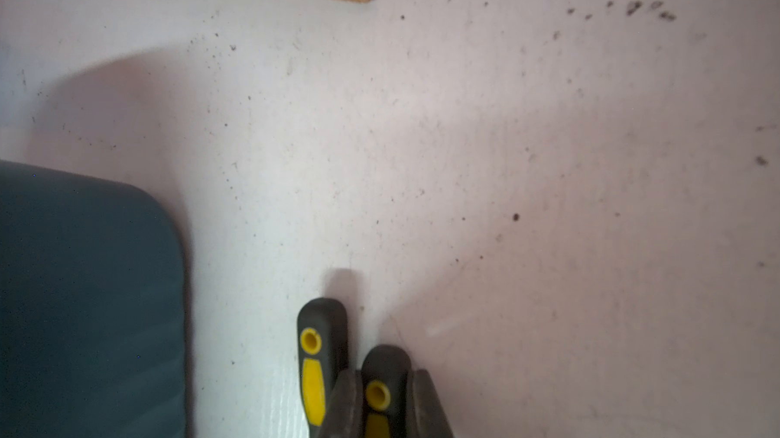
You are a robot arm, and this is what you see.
(1) Does the storage box near (78, 323) lie left or right of the jaws?
Solution: left
(2) Tell me the along-axis distance from the gripper's tips to the storage box near (78, 323). (in cm)
Solution: 0.8
